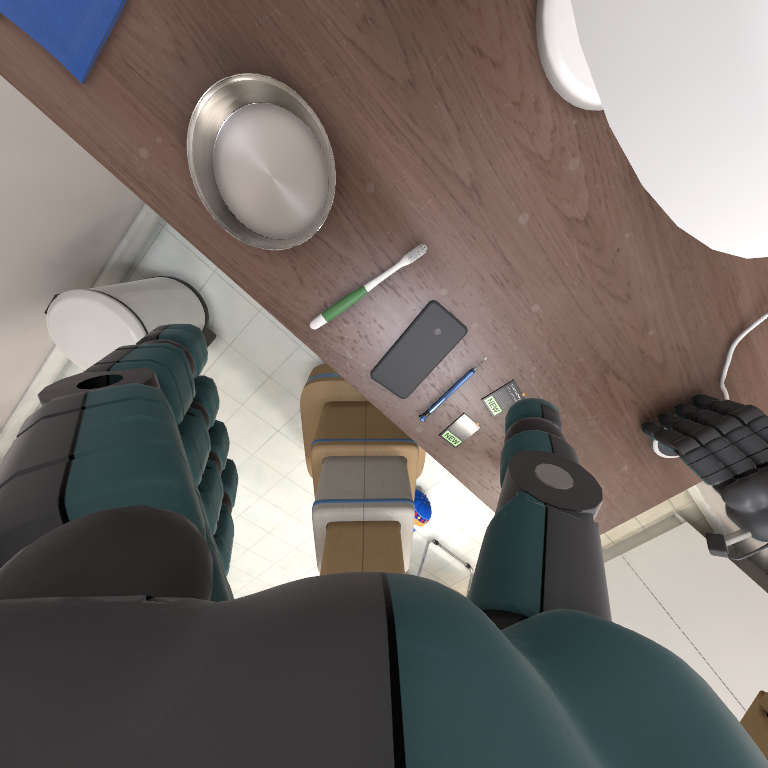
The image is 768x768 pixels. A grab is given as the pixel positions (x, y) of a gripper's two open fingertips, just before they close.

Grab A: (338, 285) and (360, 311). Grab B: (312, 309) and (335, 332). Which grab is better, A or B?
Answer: A

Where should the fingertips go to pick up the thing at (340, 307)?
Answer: [[358, 276], [373, 298]]

